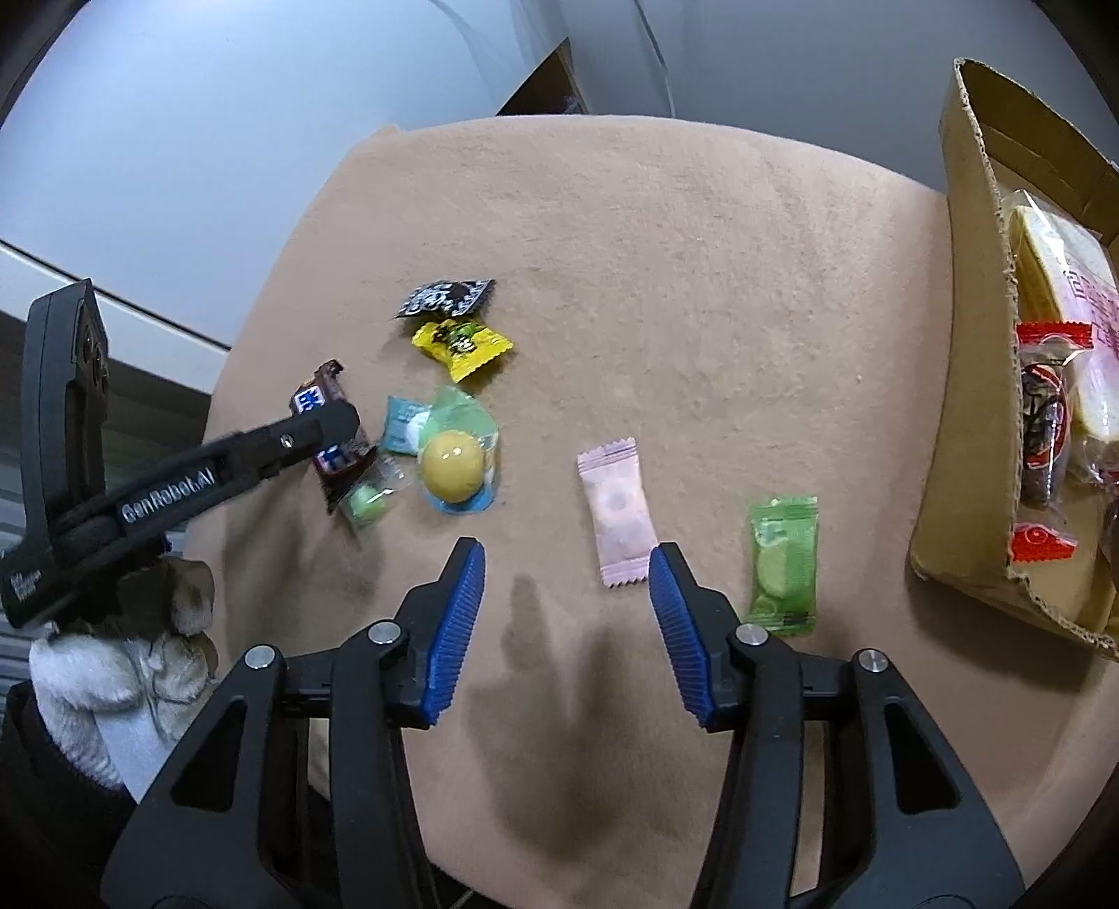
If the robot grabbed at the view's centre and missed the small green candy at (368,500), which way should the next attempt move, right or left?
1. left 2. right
1.
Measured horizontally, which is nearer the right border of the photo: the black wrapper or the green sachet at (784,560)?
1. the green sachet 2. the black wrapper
1.
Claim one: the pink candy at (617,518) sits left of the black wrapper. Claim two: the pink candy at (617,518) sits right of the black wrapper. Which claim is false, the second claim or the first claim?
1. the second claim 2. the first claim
2.
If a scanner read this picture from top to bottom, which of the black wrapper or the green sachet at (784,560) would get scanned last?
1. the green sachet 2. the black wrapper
1.
